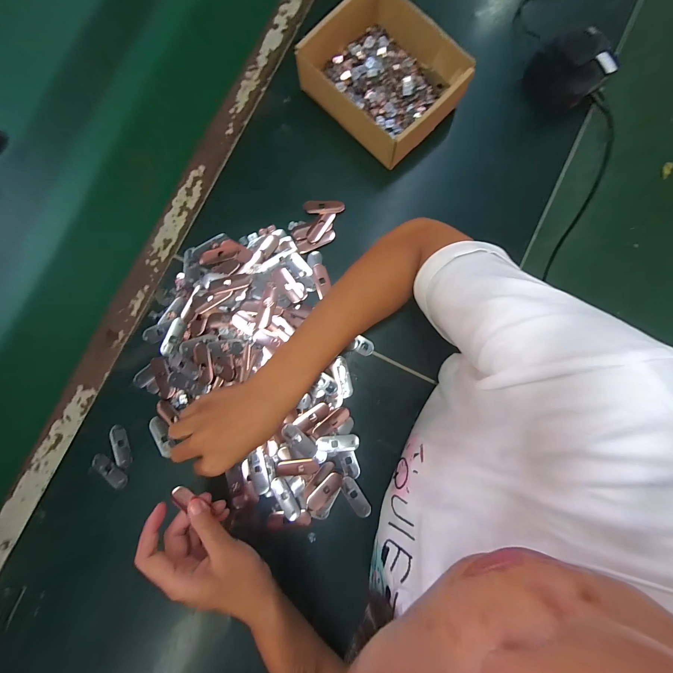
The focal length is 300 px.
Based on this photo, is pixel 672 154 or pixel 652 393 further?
pixel 672 154

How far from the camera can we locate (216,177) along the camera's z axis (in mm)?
385

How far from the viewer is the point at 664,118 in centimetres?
118.1

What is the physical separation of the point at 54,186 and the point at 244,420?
50.9cm

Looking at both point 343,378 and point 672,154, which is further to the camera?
point 672,154

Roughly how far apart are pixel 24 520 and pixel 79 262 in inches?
12.97

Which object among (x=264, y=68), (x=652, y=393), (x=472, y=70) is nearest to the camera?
(x=652, y=393)

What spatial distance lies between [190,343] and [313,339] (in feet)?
0.540

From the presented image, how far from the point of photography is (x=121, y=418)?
359 mm

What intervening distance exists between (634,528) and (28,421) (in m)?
0.639

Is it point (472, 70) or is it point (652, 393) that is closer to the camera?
point (652, 393)

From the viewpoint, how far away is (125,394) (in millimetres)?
364

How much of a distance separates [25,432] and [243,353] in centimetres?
37.2

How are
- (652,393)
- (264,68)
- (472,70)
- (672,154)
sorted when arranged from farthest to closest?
(672,154)
(264,68)
(472,70)
(652,393)

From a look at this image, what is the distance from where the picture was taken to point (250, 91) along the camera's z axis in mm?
400

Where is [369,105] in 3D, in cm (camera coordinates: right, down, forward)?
(4.3, -30.2, 38.8)

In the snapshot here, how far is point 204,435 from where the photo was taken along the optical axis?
0.939ft

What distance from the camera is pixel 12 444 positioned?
1.379 ft

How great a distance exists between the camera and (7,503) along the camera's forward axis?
357mm

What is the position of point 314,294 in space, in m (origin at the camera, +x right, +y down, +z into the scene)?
(-0.028, -0.053, 0.374)

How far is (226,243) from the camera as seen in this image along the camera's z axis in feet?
1.233

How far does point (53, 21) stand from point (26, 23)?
37 mm

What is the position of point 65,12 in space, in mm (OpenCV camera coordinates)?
(-441, -528, 485)
